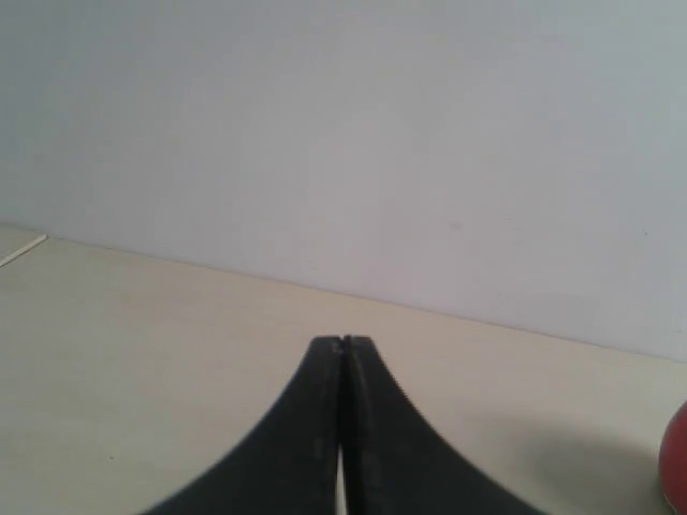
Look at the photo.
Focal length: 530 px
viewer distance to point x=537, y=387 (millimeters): 595
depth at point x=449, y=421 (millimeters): 505
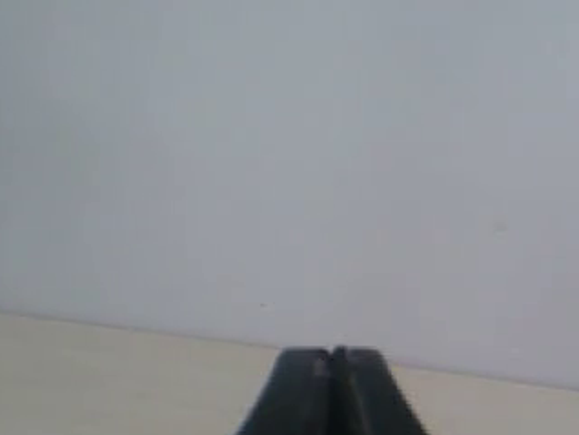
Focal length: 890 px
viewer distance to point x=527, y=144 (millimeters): 628
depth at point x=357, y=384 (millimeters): 104
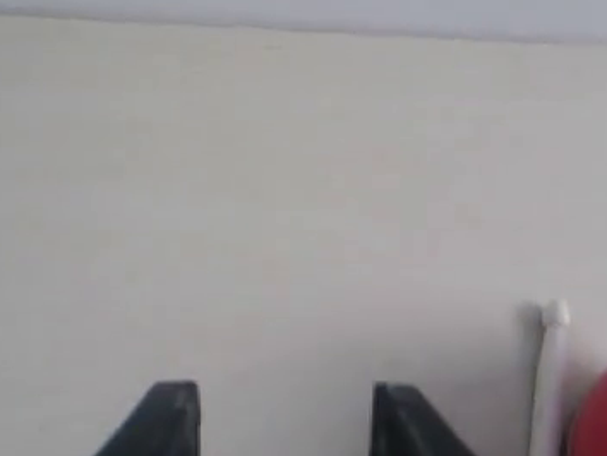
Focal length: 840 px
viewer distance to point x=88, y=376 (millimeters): 379
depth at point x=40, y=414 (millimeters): 366
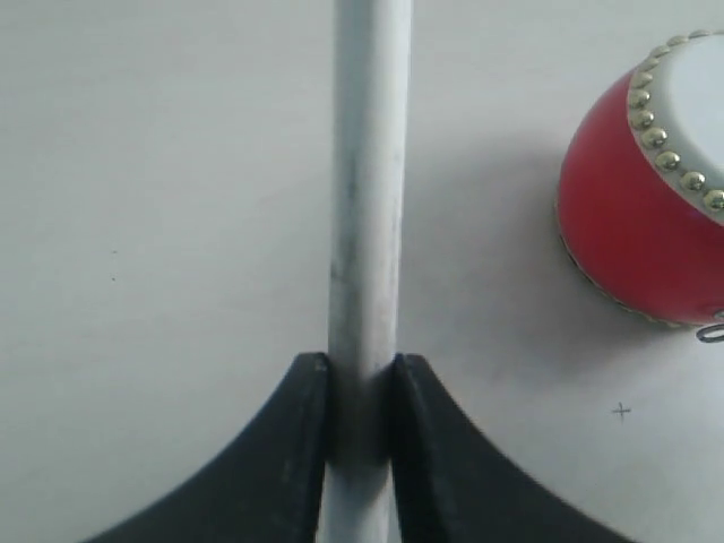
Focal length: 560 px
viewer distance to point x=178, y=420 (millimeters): 262
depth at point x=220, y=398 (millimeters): 268
